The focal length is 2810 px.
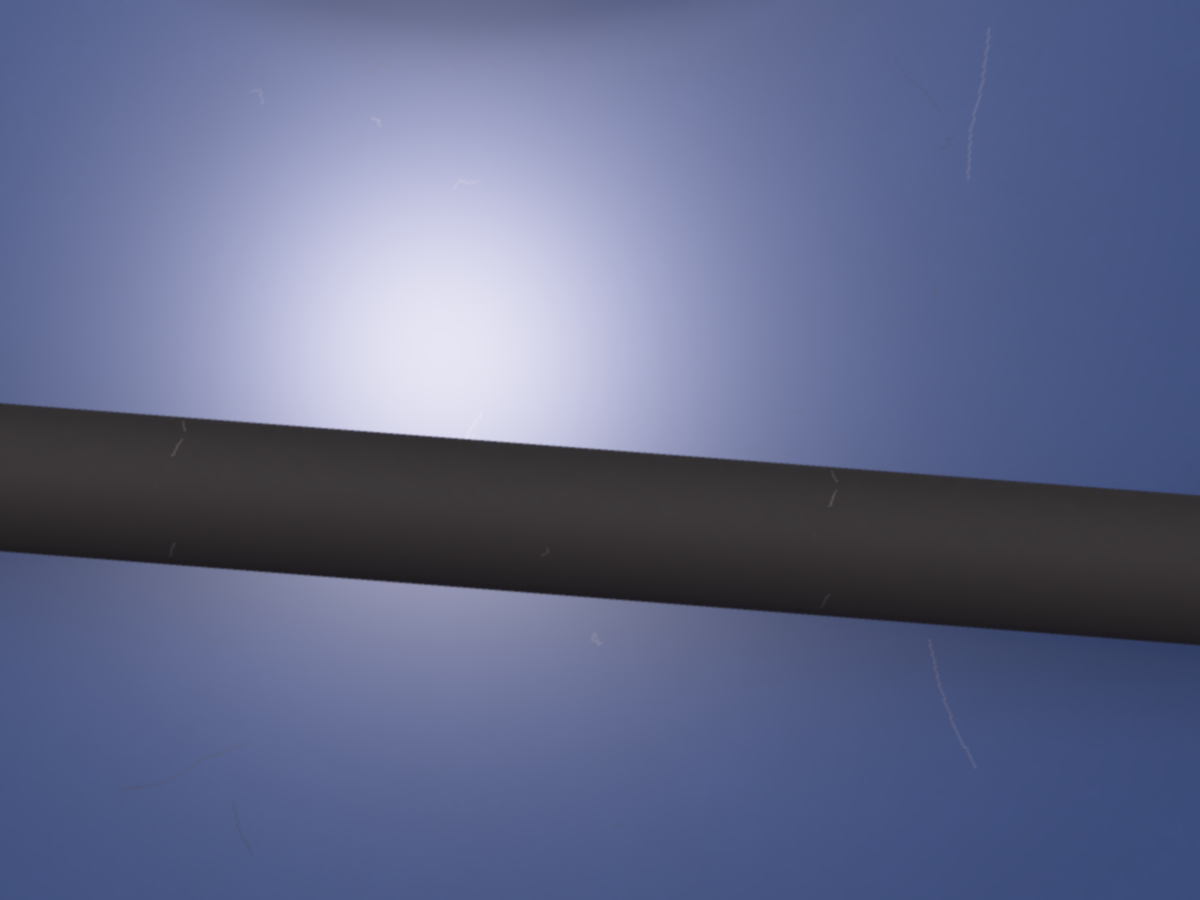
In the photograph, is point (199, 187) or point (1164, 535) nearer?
point (1164, 535)

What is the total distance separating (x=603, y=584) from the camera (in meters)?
0.46

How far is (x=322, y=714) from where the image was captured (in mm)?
481

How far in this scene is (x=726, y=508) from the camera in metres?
0.46

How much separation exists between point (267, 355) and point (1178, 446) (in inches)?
6.22

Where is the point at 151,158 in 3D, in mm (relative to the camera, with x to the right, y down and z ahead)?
(-78, -51, 491)

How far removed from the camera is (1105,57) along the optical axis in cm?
48.9

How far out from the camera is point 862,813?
47.7cm

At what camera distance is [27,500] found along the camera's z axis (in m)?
0.46

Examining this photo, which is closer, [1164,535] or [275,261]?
[1164,535]

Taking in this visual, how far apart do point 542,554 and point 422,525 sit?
0.79 inches

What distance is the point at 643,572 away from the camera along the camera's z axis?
1.508 feet

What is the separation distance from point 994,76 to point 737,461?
0.08 m

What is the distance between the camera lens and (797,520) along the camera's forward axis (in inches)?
18.00

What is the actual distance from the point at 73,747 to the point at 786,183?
0.515 feet

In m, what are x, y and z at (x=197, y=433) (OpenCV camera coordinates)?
(-0.067, -0.003, 0.465)

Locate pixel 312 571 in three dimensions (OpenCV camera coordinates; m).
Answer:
(-0.048, 0.020, 0.467)

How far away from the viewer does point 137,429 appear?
465 millimetres

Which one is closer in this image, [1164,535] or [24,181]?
[1164,535]

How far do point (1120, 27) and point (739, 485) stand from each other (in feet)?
0.36
